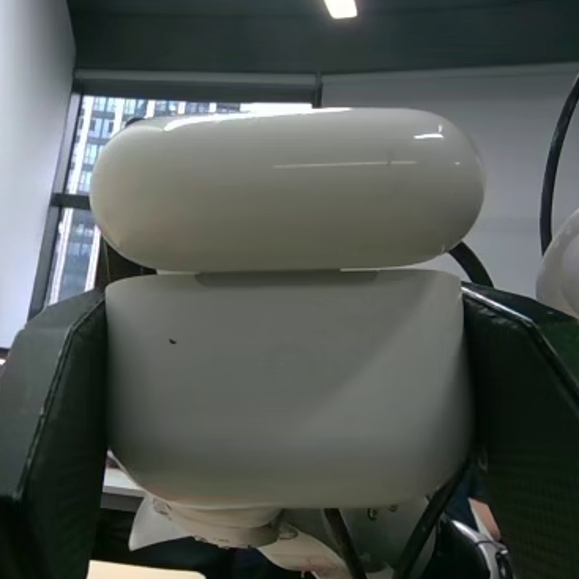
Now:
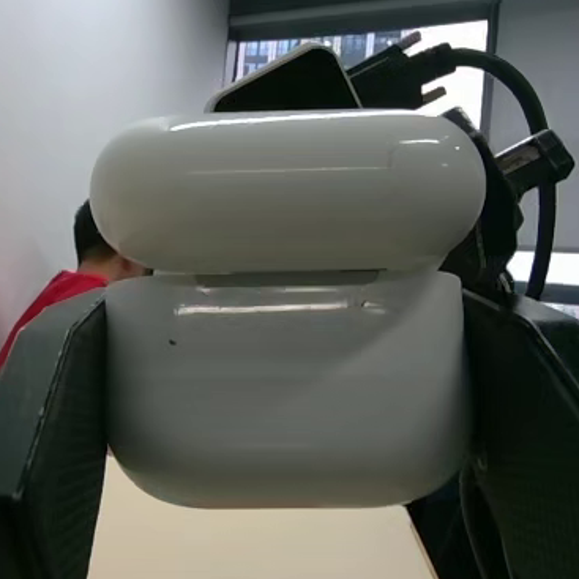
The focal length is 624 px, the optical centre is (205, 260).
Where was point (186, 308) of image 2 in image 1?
moved
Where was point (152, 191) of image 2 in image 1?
moved
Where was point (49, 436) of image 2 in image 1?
on the gripper
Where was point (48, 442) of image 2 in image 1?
on the gripper
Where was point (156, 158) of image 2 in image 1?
moved
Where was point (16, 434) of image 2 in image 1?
on the gripper
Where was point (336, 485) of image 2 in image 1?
on the gripper
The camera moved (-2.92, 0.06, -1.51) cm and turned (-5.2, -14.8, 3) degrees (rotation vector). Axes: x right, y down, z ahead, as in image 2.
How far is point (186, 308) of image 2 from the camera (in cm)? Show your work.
Match in image 1: it moved, so can't triangulate
Estimated depth ≈ 8.6 cm
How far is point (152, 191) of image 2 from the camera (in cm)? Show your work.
Match in image 1: it moved, so can't triangulate
Estimated depth ≈ 8.1 cm
